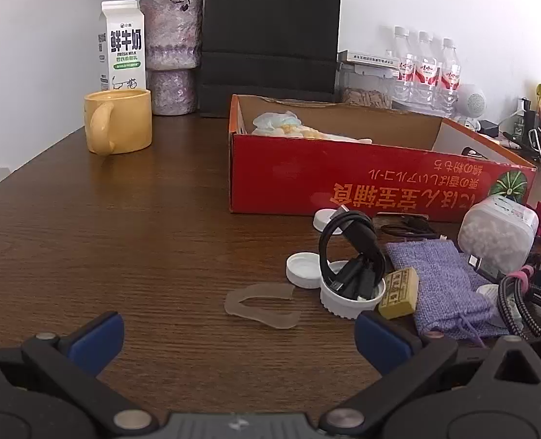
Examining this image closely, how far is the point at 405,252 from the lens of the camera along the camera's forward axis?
0.251 meters

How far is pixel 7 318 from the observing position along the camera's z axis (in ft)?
0.564

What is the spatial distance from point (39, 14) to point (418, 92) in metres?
0.903

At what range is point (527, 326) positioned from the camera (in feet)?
0.571

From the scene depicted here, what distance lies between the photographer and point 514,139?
78.1cm

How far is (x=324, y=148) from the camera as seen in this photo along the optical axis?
28.9 centimetres

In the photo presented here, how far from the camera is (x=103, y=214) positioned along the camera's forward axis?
29.7cm

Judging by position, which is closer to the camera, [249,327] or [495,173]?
[249,327]

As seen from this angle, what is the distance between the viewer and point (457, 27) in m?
0.699

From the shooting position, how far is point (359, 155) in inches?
11.57

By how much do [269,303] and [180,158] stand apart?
0.931 ft

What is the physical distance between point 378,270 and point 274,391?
100mm

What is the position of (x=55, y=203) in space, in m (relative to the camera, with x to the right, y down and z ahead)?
(-0.209, -0.016, 0.308)

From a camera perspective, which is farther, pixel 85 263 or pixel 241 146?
pixel 241 146

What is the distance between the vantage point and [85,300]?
19.9 centimetres

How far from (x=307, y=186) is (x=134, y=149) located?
0.272 m

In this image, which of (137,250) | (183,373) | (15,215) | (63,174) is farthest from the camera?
(63,174)

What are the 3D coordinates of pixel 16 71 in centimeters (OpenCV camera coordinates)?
(-62.6, -37.8, 68.6)

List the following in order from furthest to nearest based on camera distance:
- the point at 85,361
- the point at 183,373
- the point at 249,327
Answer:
1. the point at 249,327
2. the point at 183,373
3. the point at 85,361

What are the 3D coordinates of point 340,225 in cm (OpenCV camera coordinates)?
(4.1, 0.3, 21.3)

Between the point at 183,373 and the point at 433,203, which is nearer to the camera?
the point at 183,373

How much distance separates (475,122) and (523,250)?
25.68 inches

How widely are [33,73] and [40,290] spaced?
76.8cm
